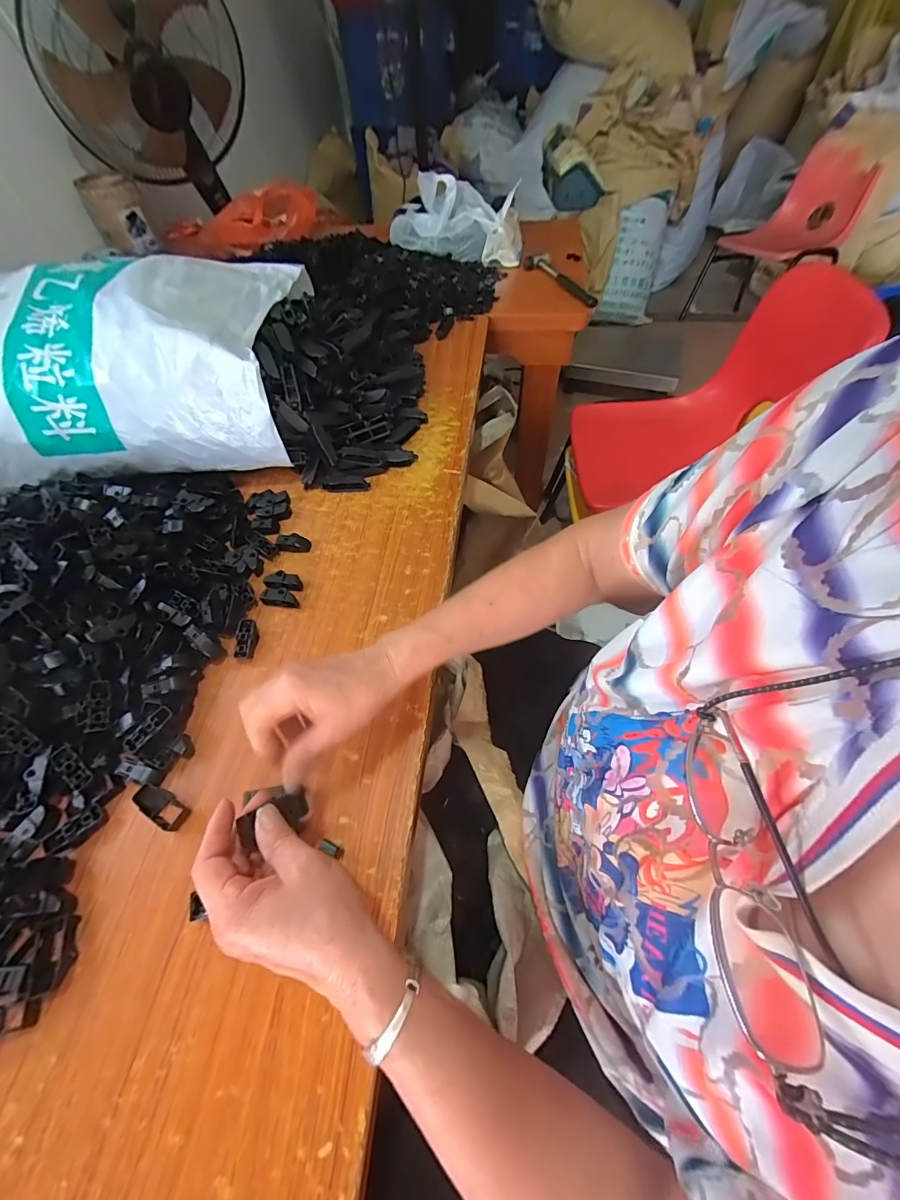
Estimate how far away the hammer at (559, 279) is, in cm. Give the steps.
Edges: (525, 256), (598, 301)
Real size across the line of sight ≈ 17.9 cm
Size in the image = √((598 - 525)² + (301 - 256)²) = 86 px
Focal length ≈ 430 px
Depth = focal length · real size / size in the image = 430 · 17.9 / 86 = 89.5 cm
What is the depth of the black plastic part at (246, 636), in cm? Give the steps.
Edges: (248, 617), (244, 660)
Real size across the line of sight ≈ 4.9 cm
Size in the image = √((248 - 244)² + (660 - 617)²) = 43 px
Depth = focal length · real size / size in the image = 430 · 4.9 / 43 = 49.0 cm
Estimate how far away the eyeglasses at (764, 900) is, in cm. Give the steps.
Edges: (793, 680), (809, 1131)
Real size across the line of sight ≈ 19.1 cm
Size in the image = √((809 - 793)² + (1131 - 680)²) = 451 px
Depth = focal length · real size / size in the image = 430 · 19.1 / 451 = 18.2 cm
